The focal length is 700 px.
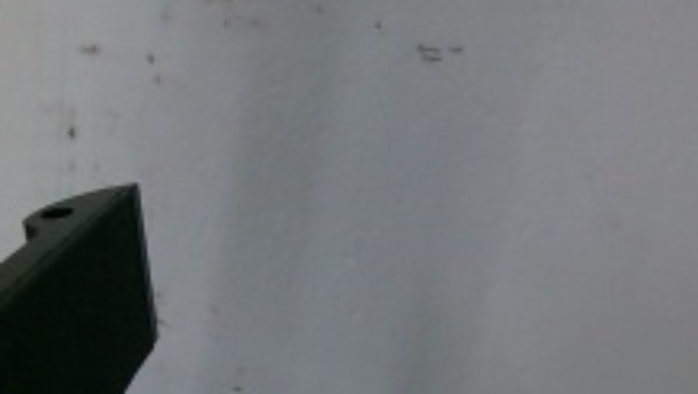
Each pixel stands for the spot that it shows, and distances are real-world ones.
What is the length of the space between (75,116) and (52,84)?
15 millimetres

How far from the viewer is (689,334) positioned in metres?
0.245

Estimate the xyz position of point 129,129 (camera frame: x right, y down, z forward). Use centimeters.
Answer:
(-8.1, -2.5, 26.7)

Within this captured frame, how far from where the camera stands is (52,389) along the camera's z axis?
0.078 m

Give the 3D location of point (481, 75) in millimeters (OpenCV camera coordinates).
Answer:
(48, -44, 247)

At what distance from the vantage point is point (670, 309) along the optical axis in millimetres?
245

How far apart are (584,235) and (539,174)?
28 mm

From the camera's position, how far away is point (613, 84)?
24.1cm

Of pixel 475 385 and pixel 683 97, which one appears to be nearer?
pixel 683 97

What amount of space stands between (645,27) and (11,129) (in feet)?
0.779

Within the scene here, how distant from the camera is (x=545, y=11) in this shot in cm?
24.2

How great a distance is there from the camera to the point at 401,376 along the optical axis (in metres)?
0.261

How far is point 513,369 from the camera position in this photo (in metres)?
0.255

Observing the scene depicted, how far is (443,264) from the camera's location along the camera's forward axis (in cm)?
25.5

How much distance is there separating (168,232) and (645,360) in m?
0.184

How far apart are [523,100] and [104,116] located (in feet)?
0.511

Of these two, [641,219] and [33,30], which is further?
[33,30]

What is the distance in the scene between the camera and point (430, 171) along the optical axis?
0.829 feet

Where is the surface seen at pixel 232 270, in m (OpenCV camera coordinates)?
(-0.044, 0.028, 0.267)

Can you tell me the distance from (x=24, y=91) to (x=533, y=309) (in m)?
0.208
